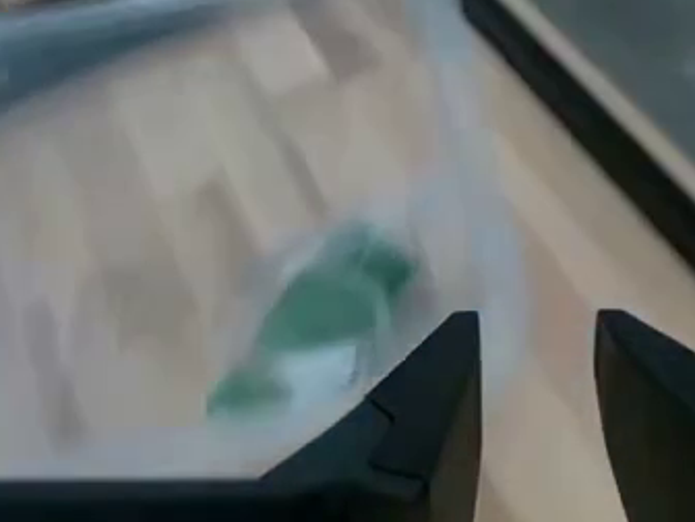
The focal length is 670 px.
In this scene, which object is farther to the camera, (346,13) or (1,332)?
(346,13)

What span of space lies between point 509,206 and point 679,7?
4.558 ft

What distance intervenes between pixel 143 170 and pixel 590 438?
30.7 cm

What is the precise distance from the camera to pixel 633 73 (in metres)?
1.380

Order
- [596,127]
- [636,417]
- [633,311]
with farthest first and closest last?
[596,127]
[633,311]
[636,417]

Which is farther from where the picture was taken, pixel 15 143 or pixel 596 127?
pixel 15 143

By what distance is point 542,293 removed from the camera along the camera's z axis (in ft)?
1.112

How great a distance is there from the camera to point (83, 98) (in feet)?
1.592

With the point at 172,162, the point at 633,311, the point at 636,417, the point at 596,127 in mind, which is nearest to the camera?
the point at 636,417

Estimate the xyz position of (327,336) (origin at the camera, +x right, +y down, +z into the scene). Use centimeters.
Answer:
(-0.8, 3.8, 35.4)

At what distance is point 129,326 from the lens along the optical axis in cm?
38.7

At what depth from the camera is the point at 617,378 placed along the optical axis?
8.6 centimetres

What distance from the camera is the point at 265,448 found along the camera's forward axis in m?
0.334

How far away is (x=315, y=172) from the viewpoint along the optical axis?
411mm

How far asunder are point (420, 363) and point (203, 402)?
287 millimetres

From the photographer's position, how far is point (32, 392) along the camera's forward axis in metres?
0.381

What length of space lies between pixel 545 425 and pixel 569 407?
0.015 m

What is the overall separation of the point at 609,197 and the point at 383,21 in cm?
20.8

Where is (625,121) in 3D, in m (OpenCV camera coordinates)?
(0.158, -0.079, 0.359)

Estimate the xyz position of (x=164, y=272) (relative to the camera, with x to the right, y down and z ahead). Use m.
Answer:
(-0.099, 0.006, 0.399)

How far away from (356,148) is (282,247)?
0.254 feet

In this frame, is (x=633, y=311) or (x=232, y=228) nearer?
(x=633, y=311)

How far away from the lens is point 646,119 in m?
0.365
